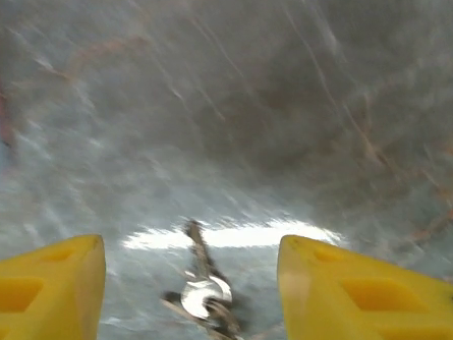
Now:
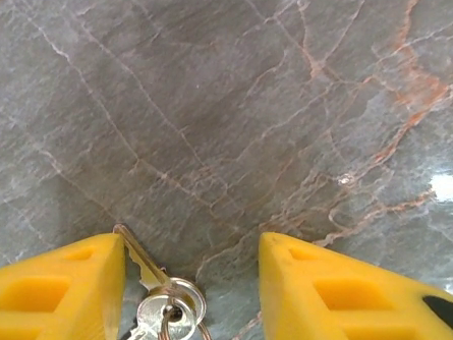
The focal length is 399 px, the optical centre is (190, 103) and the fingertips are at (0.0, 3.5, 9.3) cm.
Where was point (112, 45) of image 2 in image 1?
[213, 95]
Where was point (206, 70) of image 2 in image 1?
[279, 132]
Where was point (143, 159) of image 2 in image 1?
[219, 182]
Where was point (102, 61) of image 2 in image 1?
[204, 106]
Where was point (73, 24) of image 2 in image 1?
[188, 76]
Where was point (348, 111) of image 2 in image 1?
[393, 192]
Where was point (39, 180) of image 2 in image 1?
[145, 177]
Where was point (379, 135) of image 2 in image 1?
[416, 218]
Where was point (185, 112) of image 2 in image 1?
[258, 158]
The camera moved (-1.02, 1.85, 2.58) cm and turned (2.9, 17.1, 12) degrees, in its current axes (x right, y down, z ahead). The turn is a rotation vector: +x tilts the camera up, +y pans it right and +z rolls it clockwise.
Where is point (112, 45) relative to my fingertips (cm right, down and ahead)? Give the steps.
Same point in image 1: (213, 95)
Lens distortion: small
Corrected for the turn = (213, 95) rotated by (-2.9, -17.1, -12) degrees = (93, 123)
Parallax in y = 123 - 45 = 78 px
Pixels from centre = 123 - 103 = 20 px
Depth = (focal length * move down - pixels from centre * move ahead) / parallax = (399 * 1.85 - 20 * 2.58) / 78 = (738.15 - 51.6) / 78 = 686.55 / 78 = 8.8 cm
Right of the camera = (x - centre x) * depth / focal length = (112 - 190) * 8.8 / 399 = -1.7 cm
Down from the camera = (y - centre y) * depth / focal length = (45 - 103) * 8.8 / 399 = -1.3 cm
From the fingertips = (right, down, depth) - fingertips = (-1.7, -1.3, 8.8) - (0.0, 3.5, 9.3) = (-1.7, -4.8, -0.5) cm
Between the fingers? no
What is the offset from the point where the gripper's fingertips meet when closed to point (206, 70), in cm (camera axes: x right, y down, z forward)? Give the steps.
Same point in image 1: (279, 132)
Lens distortion: small
Corrected for the turn = (279, 132) rotated by (-2.9, -17.1, -12) degrees = (165, 145)
Parallax in y = 145 - 70 = 75 px
Pixels from centre = 145 - 103 = 42 px
Depth = (focal length * move down - pixels from centre * move ahead) / parallax = (399 * 1.85 - 42 * 2.58) / 75 = (738.15 - 108.36) / 75 = 629.79 / 75 = 8.4 cm
Right of the camera = (x - centre x) * depth / focal length = (206 - 190) * 8.4 / 399 = 0.3 cm
Down from the camera = (y - centre y) * depth / focal length = (70 - 103) * 8.4 / 399 = -0.7 cm
From the fingertips = (right, down, depth) - fingertips = (0.3, -0.7, 8.4) - (0.0, 3.5, 9.3) = (0.3, -4.2, -0.9) cm
Between the fingers? no
